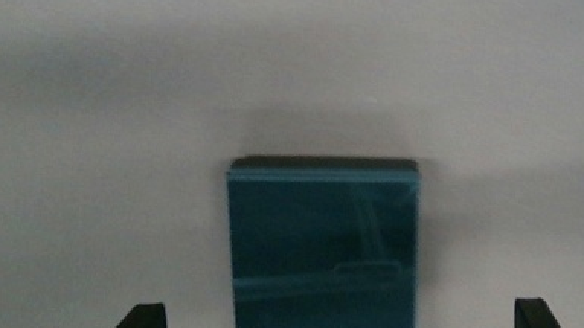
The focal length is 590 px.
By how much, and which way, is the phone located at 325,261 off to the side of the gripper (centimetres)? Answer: Left by 0.9 cm.
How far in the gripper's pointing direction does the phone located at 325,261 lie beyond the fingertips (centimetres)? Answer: About 5.3 cm.
